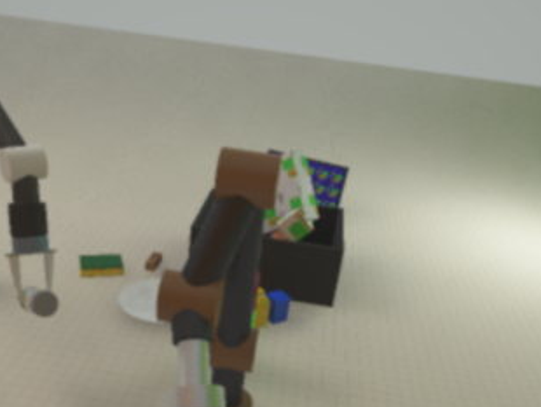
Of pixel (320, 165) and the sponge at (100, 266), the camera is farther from pixel (320, 165).
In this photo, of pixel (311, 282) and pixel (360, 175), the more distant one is pixel (360, 175).
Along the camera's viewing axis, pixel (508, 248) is 2.1m out.
